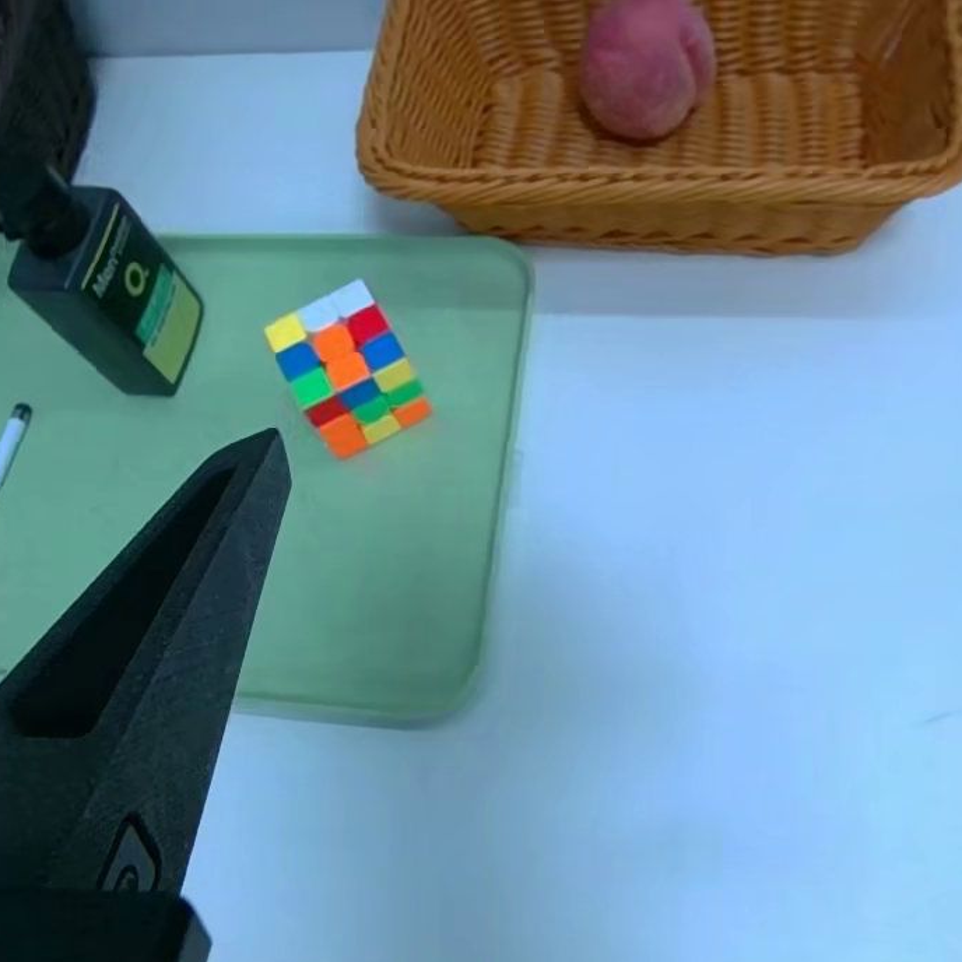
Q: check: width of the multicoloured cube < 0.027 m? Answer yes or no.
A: No.
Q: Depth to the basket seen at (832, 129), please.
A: 0.510 m.
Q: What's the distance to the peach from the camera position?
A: 0.464 m.
